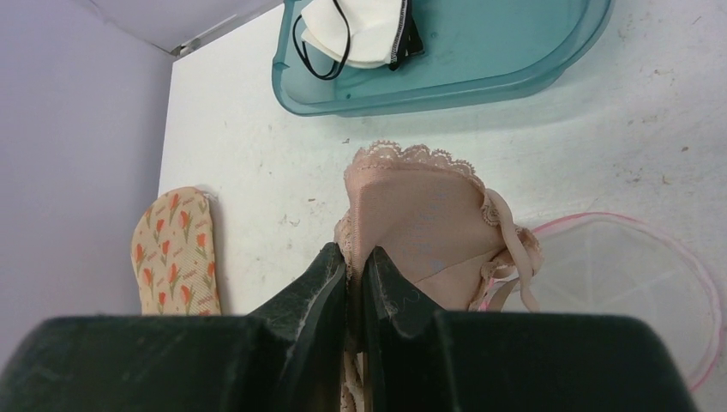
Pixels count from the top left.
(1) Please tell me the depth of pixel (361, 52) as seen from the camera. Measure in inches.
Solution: 17.7 in
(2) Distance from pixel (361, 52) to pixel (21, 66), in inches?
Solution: 22.6 in
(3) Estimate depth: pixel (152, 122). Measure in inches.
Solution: 30.6 in
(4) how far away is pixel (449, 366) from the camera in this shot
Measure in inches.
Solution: 1.3 in
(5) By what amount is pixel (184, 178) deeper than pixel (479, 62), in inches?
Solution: 10.7 in
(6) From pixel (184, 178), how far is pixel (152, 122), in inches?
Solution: 7.5 in
